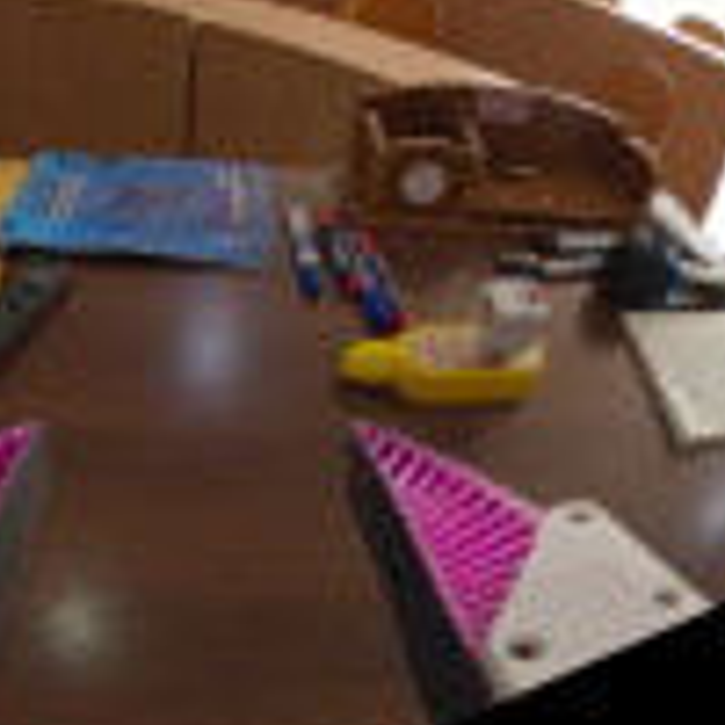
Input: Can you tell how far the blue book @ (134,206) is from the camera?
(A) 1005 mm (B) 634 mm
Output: B
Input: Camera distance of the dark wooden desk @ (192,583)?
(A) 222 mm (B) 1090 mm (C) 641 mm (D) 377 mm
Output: D
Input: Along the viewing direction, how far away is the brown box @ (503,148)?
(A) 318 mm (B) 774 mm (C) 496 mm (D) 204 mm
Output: B
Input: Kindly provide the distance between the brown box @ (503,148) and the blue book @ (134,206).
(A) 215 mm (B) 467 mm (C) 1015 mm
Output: B
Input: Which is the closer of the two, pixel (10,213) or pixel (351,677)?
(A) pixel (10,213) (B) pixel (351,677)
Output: B
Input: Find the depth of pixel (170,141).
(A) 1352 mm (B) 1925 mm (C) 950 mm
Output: B
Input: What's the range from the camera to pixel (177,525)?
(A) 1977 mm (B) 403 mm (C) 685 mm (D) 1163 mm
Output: B
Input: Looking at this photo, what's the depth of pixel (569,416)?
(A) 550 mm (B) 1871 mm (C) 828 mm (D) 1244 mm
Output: A
